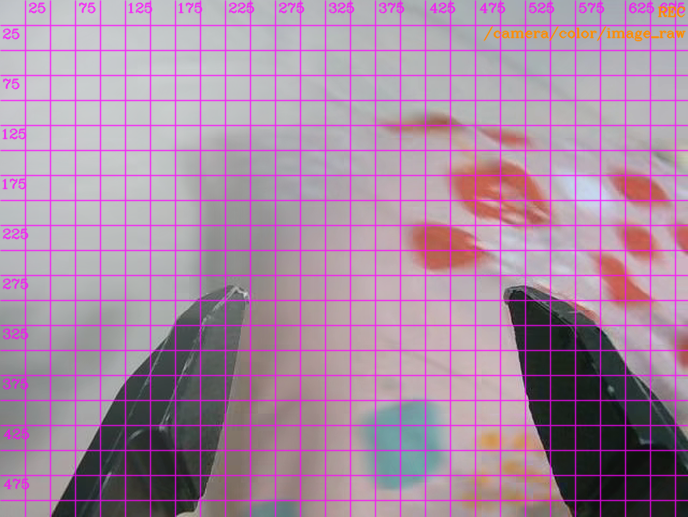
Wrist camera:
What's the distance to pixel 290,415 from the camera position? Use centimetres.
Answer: 27.0 centimeters
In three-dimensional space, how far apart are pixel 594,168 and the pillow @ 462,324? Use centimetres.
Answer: 26.2 centimeters
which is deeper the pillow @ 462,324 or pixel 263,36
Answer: pixel 263,36
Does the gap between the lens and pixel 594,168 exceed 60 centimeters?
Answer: no
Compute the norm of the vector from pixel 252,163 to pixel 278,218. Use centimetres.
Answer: 7.3 centimeters
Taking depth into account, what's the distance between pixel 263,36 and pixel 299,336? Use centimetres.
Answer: 49.0 centimeters
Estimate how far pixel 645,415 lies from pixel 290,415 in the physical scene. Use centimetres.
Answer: 22.9 centimeters
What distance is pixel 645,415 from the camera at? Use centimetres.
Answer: 6.9 centimeters
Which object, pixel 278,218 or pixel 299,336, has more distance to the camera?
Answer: pixel 278,218
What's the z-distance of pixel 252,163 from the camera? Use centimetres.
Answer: 37.3 centimeters
